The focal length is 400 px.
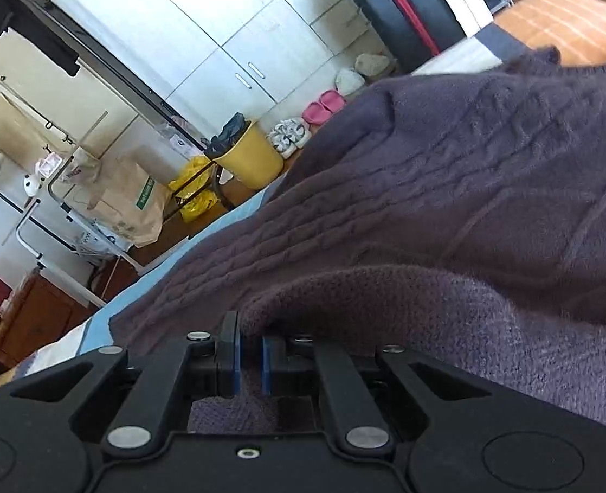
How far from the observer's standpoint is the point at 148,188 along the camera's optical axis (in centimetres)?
168.9

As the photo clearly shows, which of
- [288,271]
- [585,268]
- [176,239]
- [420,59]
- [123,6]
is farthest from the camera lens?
[176,239]

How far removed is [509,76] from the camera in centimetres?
25.2

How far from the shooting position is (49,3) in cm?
129.1

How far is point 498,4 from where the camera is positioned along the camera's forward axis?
3.900ft

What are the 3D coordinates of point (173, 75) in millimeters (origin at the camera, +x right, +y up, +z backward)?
(-571, 775, -1648)

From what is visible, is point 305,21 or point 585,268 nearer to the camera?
point 585,268

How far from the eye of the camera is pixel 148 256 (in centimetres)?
178.9

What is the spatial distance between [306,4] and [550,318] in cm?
179.4

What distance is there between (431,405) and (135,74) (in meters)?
1.900

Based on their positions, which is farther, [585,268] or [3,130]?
[3,130]

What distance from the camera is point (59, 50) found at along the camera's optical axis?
1.216 metres

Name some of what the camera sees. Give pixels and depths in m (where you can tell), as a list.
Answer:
- yellow bin (247, 157): 1.539 m
- orange striped blanket (578, 27)
- red strap (399, 0): 0.866 m

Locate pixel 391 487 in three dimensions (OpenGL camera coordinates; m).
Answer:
(0.014, -0.035, -0.051)

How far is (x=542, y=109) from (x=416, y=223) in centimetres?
12.2

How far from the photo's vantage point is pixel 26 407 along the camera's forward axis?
2.17 inches

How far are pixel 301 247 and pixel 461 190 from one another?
0.463 ft

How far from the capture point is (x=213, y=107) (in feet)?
5.798
